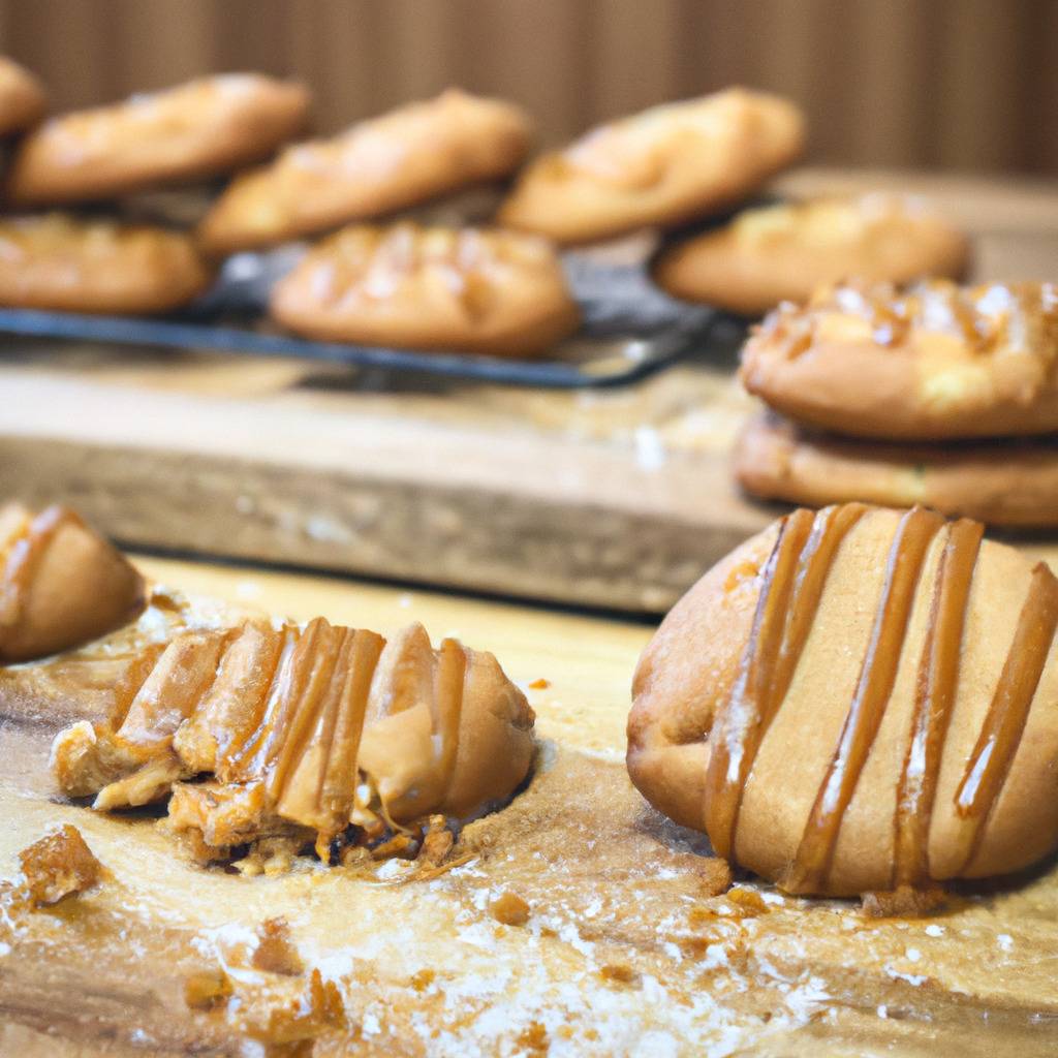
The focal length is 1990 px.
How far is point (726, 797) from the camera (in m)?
0.274
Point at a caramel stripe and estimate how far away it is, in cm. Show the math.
Position in the image: (865, 701)
Opposite edges: (804, 891), (925, 510)
Apparent size = √((925 - 804)² + (891 - 510)²) = 400 px
Real size ≈ 5.5 cm
Depth = focal length × real size / apparent size = 1990 × 5.5 / 400 = 27.4 cm
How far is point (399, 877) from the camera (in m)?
0.281
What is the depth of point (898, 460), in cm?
37.2
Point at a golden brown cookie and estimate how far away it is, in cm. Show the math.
Position in the image: (306, 737)
Opposite edges: (52, 749), (530, 728)
Apparent size = √((530 - 52)² + (749 - 728)²) = 478 px
Real size ≈ 6.9 cm
Depth = focal length × real size / apparent size = 1990 × 6.9 / 478 = 28.7 cm
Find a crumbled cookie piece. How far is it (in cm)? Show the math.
Position in the image: (304, 1015)
Opposite edges: (258, 1039), (341, 995)
Apparent size = √((341 - 258)² + (1039 - 995)²) = 94 px
Real size ≈ 1.2 cm
Depth = focal length × real size / apparent size = 1990 × 1.2 / 94 = 25.4 cm
